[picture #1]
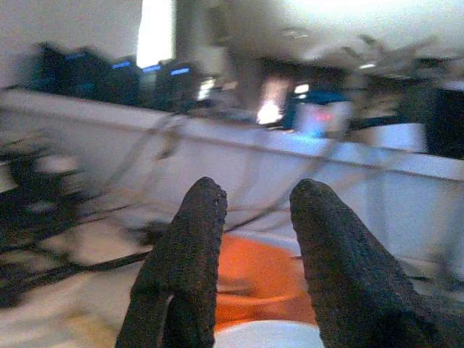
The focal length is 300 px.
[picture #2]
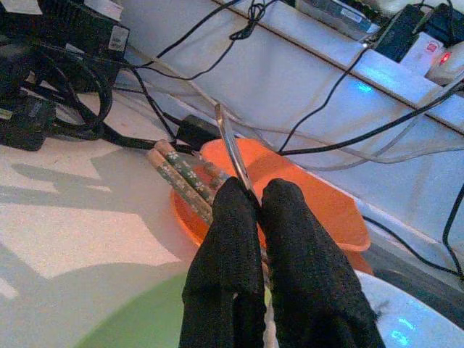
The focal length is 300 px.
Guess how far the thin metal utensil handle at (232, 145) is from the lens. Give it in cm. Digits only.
10.4
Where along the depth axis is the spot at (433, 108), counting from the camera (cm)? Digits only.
40.3
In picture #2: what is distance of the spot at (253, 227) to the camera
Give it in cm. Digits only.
7.5
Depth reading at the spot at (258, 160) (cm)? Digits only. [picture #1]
52.9
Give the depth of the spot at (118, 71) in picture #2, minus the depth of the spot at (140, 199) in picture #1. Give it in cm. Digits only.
-10.5
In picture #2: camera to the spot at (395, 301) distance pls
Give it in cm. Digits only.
17.7
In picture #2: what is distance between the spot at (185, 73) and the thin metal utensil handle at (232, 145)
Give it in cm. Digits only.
40.8
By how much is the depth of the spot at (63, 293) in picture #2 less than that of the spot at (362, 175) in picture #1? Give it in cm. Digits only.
35.4
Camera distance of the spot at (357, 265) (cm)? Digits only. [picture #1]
6.1
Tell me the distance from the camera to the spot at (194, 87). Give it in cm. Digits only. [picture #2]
46.8
